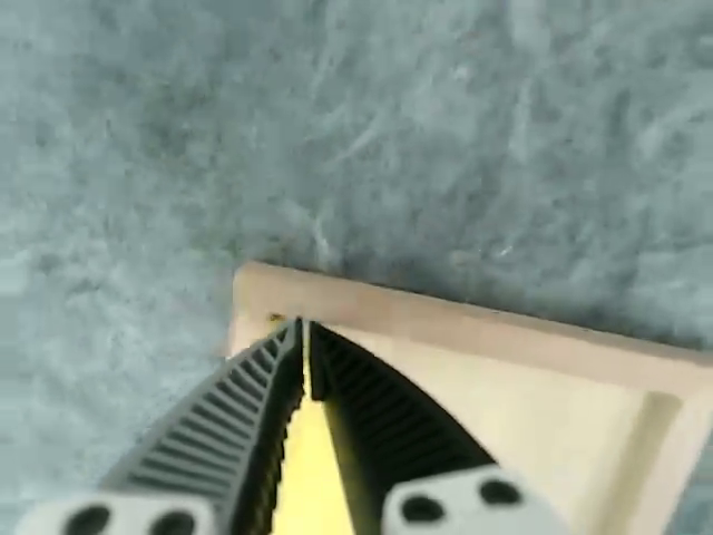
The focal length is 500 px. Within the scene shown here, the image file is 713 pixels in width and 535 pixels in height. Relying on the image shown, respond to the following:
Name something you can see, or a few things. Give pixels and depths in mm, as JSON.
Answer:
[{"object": "square wooden tray", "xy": [501, 326], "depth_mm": 122}]

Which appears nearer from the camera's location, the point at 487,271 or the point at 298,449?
the point at 487,271

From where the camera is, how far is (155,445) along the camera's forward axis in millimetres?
86

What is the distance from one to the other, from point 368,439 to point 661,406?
0.084m

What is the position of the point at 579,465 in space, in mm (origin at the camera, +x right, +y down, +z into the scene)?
(62, 53, 139)

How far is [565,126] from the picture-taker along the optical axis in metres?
0.108

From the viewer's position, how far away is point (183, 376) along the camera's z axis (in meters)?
0.142

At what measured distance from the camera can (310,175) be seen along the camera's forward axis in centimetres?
11.7

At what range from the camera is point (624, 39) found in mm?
102

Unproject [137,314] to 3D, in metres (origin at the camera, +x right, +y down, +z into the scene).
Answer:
(-0.059, 0.011, 0.135)

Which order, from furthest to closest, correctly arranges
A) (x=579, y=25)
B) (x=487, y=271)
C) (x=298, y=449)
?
(x=298, y=449)
(x=487, y=271)
(x=579, y=25)

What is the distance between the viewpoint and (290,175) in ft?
0.384

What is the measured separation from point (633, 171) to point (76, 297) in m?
0.141

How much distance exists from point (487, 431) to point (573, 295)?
4.5 cm

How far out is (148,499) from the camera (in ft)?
0.239

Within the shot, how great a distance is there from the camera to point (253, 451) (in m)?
0.085

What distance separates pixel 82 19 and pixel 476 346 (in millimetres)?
116
